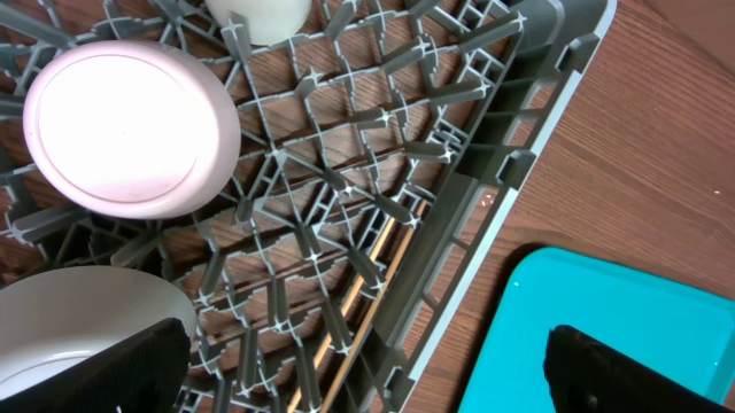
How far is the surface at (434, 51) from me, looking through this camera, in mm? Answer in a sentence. The surface at (434, 51) sits 324 mm from the camera.
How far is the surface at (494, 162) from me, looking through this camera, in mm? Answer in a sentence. The surface at (494, 162) sits 295 mm from the camera.
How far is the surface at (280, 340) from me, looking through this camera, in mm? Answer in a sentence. The surface at (280, 340) sits 348 mm from the camera.
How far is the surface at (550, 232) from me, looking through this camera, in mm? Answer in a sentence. The surface at (550, 232) sits 416 mm from the camera.
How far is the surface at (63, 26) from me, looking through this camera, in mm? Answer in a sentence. The surface at (63, 26) sits 263 mm from the camera.
